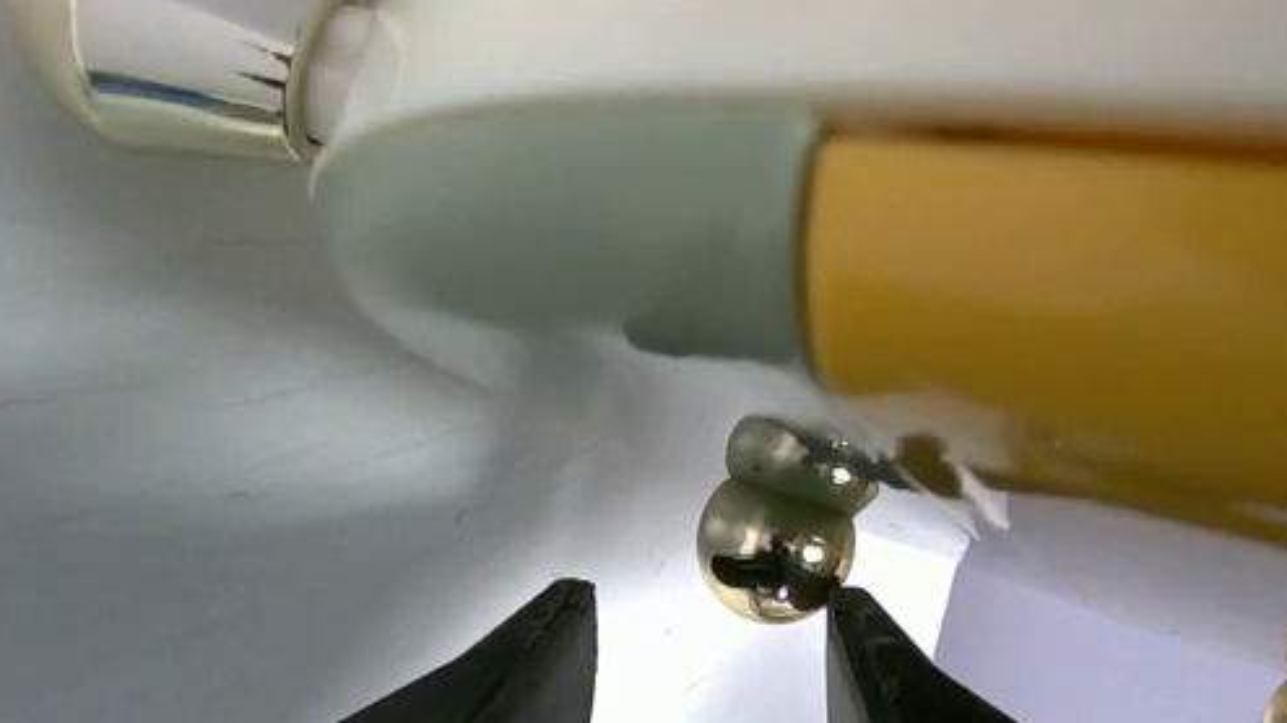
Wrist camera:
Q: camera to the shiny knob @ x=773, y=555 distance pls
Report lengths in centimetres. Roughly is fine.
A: Roughly 14 cm.
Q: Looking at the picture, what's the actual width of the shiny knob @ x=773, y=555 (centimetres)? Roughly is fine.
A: Roughly 2 cm.
